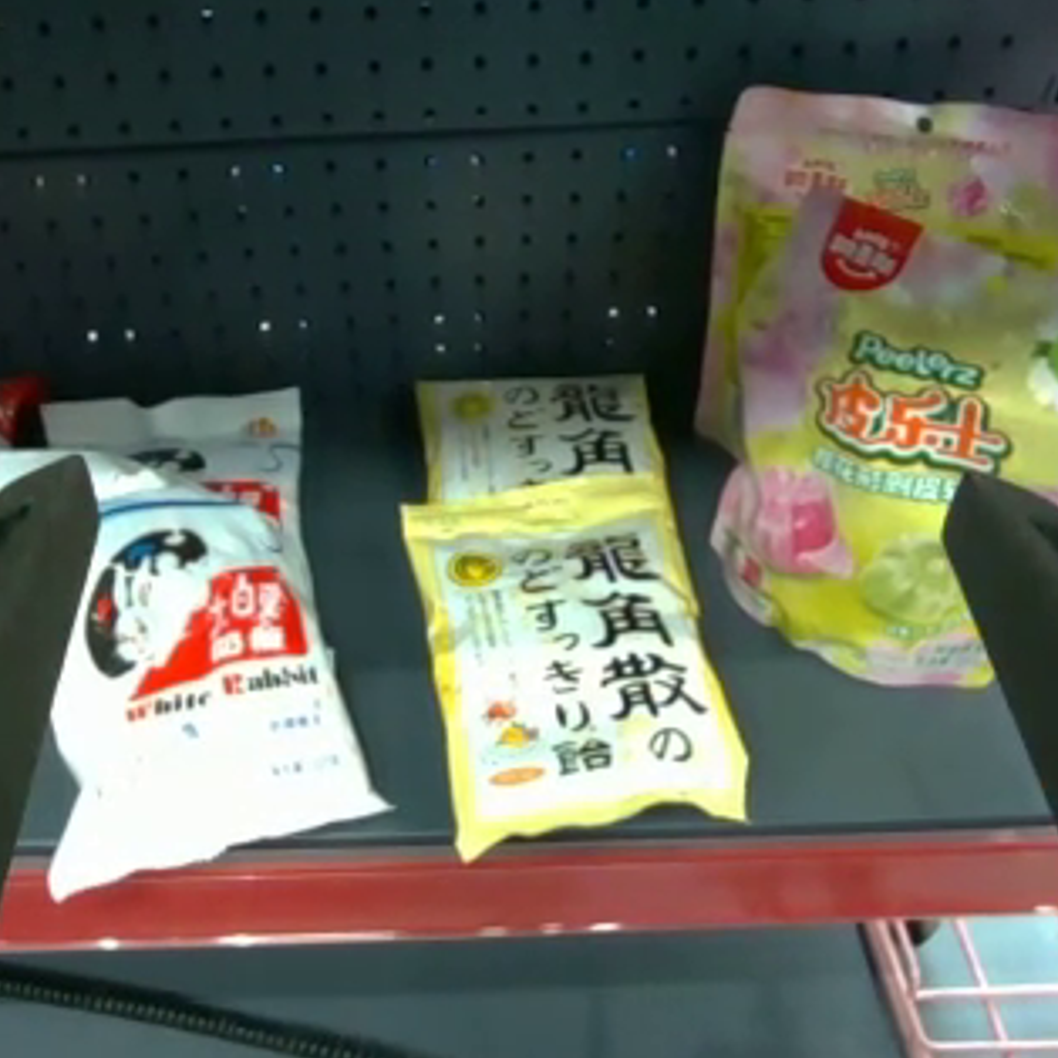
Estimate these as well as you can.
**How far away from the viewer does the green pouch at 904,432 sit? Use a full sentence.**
The distance between the lens and the green pouch at 904,432 is 39.0 cm.

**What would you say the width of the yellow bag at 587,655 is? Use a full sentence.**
To grasp the yellow bag at 587,655, the gripper must open about 10.4 cm.

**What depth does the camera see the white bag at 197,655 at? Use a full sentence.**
The distance between the camera and the white bag at 197,655 comes out to 40.7 cm.

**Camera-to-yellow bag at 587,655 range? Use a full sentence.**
The depth of the yellow bag at 587,655 is 43.4 cm.

